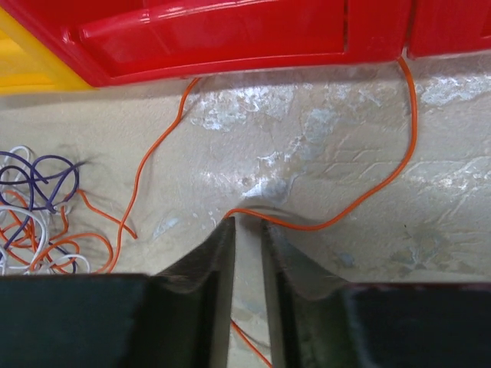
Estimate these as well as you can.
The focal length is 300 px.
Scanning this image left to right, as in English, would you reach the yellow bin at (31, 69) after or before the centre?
Before.
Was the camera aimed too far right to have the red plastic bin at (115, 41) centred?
Yes.
